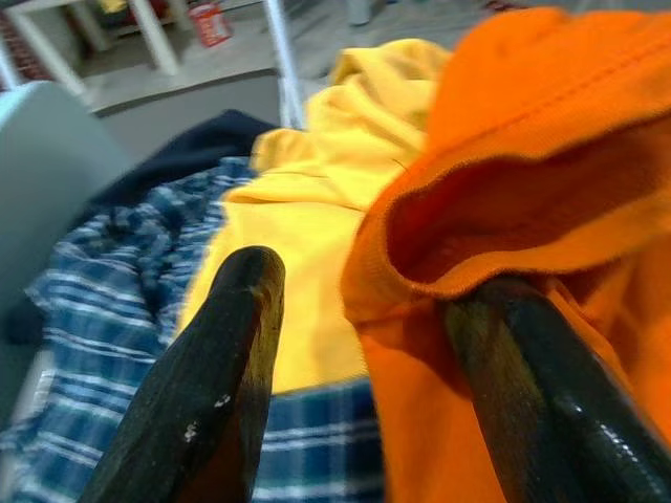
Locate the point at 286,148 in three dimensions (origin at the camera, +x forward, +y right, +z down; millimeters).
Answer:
(254, -33, -63)

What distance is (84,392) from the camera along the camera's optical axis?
16.8cm

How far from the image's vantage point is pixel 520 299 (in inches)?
2.96

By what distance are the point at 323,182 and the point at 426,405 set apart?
13.8cm

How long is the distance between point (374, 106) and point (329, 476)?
6.31 inches

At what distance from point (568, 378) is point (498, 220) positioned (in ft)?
0.139

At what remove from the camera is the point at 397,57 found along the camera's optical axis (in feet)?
0.702

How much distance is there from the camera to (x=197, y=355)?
0.208 ft

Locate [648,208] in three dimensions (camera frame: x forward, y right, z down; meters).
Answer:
(0.084, 0.061, -0.009)

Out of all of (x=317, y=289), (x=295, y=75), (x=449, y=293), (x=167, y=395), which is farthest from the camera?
(x=295, y=75)

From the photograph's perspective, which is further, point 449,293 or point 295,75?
point 295,75

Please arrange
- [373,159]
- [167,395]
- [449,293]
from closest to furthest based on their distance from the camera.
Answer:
[167,395]
[449,293]
[373,159]

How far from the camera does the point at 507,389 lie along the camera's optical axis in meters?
0.071

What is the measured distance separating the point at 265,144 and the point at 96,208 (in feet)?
0.333

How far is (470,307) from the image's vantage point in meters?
0.084

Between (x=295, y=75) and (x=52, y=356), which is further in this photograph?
(x=295, y=75)

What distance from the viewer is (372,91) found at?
0.208 metres

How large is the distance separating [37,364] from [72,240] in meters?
0.063

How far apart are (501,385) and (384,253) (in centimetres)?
3.3

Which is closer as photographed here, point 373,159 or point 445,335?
point 445,335

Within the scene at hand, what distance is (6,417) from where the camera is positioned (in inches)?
7.78

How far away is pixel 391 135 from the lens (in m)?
0.200

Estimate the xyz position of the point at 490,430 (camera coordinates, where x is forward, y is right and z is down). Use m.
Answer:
(0.077, 0.027, 0.032)
